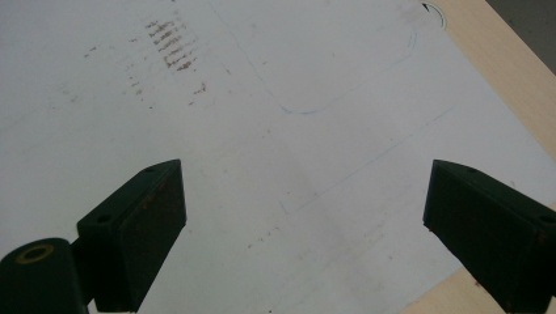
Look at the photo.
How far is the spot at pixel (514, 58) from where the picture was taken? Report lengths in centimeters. 33.0
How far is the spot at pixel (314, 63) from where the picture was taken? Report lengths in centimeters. 30.5
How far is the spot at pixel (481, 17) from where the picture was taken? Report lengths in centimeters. 34.2
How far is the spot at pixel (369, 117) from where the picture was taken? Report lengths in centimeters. 29.2
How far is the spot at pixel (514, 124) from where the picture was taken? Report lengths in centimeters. 29.4
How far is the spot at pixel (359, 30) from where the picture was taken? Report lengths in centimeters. 31.4
